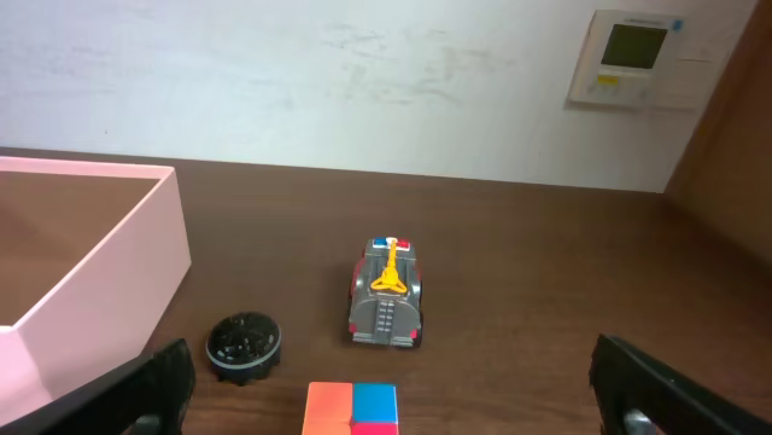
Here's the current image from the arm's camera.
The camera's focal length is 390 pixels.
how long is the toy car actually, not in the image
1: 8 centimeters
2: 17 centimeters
1
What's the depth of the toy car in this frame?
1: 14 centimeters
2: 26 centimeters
2
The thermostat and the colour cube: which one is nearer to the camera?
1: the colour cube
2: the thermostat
1
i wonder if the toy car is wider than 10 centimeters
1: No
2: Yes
1
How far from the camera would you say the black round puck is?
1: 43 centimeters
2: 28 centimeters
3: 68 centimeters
2
